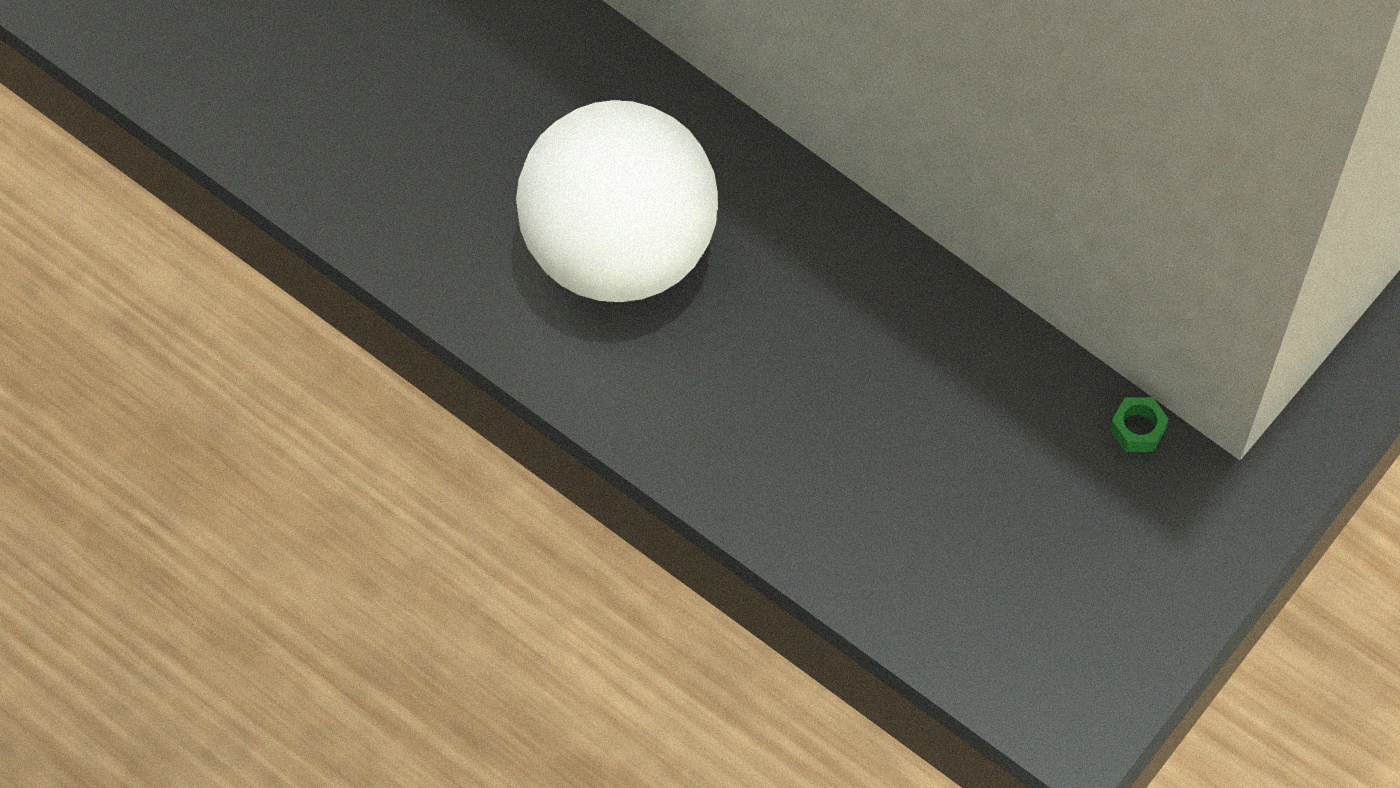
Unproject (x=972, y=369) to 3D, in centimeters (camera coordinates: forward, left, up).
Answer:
(64.0, -5.4, 0.5)

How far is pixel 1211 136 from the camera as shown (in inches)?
21.42

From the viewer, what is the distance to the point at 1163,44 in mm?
532

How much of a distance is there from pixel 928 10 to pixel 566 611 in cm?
83.5

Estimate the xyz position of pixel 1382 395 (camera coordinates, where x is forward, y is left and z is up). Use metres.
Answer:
(0.636, -0.135, 0.000)

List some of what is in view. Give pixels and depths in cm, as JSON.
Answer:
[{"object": "ball", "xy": [617, 201], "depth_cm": 61.4}]

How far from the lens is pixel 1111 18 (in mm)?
538

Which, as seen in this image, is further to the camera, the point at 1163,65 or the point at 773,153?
the point at 773,153

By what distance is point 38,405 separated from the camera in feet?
4.713

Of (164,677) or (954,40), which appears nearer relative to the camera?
(954,40)

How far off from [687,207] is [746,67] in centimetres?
4.6

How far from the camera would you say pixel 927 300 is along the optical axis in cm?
64.6

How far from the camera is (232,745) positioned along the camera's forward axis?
136.9 cm

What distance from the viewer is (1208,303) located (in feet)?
1.937

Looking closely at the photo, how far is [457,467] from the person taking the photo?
1422 millimetres

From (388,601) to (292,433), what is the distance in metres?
0.093

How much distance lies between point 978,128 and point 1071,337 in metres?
0.060

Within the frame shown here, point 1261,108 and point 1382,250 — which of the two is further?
point 1382,250
